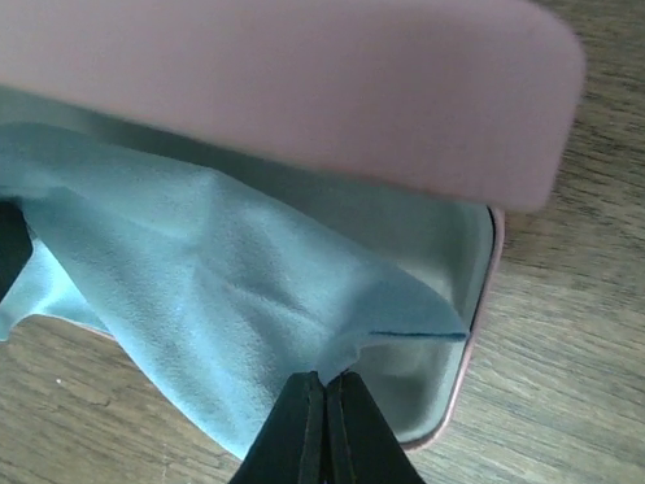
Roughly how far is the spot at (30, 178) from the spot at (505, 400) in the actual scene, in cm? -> 12.5
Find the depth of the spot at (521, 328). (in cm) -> 11.8
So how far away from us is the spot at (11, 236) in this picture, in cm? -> 12.0
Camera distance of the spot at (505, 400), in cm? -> 12.4
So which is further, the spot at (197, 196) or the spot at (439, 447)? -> spot at (439, 447)
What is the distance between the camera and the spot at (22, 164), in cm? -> 11.5
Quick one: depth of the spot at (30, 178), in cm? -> 11.6
